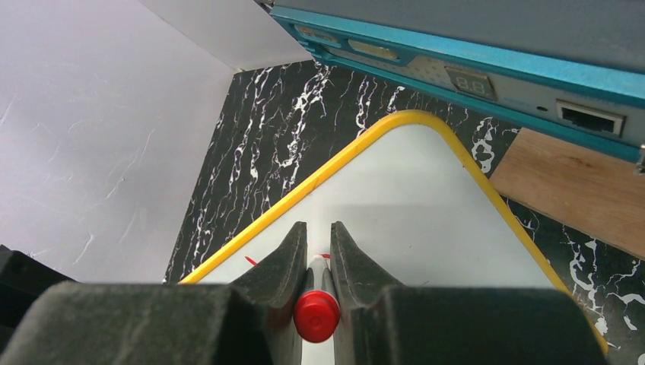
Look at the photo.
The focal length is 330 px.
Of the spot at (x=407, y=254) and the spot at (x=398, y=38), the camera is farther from the spot at (x=407, y=254).
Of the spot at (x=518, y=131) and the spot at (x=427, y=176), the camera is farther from the spot at (x=518, y=131).
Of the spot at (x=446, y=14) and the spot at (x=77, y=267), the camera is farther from the spot at (x=77, y=267).
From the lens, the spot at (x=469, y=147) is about 397 mm away.
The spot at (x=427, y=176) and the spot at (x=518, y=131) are 261 mm apart.
